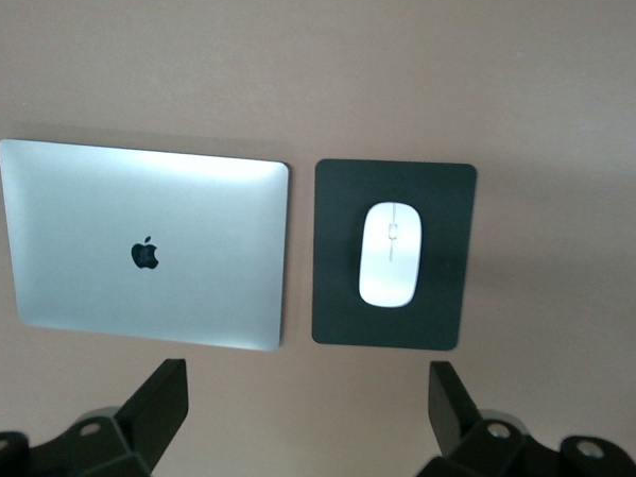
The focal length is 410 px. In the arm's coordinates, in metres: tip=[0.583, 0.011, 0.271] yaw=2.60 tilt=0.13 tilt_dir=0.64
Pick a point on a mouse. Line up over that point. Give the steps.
Mouse: at (392, 227)
Going straight down, the gripper lands at: (336, 231)
Offset right in the picture ≈ 0.056 m
Offset up in the picture ≈ 0.007 m
Picture right, in the arm's axes = (cos(yaw), sin(yaw)) = (cos(2.60), sin(2.60)) = (-0.857, 0.516)
Picture up, in the arm's axes = (-sin(yaw), cos(yaw)) = (-0.516, -0.857)
Move = offset right × picture right + offset up × picture up = 0.056 × (-0.857, 0.516) + 0.007 × (-0.516, -0.857) = (-0.052, 0.023) m
Goal = tip + move = (0.583, 0.011) + (-0.052, 0.023) = (0.531, 0.034) m
Distance to move = √((-0.052)² + 0.023²) = 0.057 m
Lined up already (within 0.02 m)? 0.057 ≥ 0.02, so no
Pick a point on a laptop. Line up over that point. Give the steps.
Laptop: at (142, 243)
Going straight down, the gripper lands at: (336, 231)
Offset right in the picture ≈ -0.210 m
Offset up in the picture ≈ -0.011 m
Picture right, in the arm's axes = (cos(yaw), sin(yaw)) = (cos(2.60), sin(2.60)) = (-0.857, 0.516)
Picture up, in the arm's axes = (-sin(yaw), cos(yaw)) = (-0.516, -0.857)
Move = offset right × picture right + offset up × picture up = -0.210 × (-0.857, 0.516) + (-0.011) × (-0.516, -0.857) = (0.186, -0.099) m
Goal = tip + move = (0.583, 0.011) + (0.186, -0.099) = (0.769, -0.088) m
Distance to move = √(0.186² + (-0.099)²) = 0.211 m
Lined up already (within 0.02 m)? 0.211 ≥ 0.02, so no
